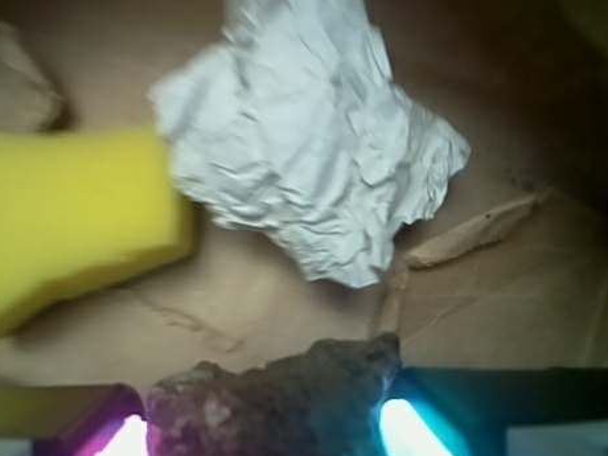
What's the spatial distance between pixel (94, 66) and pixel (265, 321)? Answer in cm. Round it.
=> ~8 centimeters
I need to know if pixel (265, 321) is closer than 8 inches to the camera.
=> Yes.
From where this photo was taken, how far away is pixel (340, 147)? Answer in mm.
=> Close to 71 millimeters.
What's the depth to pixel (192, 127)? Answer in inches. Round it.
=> Looks like 3 inches.
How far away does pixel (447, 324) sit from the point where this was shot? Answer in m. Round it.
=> 0.11 meters from the camera.
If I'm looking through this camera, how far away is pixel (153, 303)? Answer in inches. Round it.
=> Maybe 4 inches.
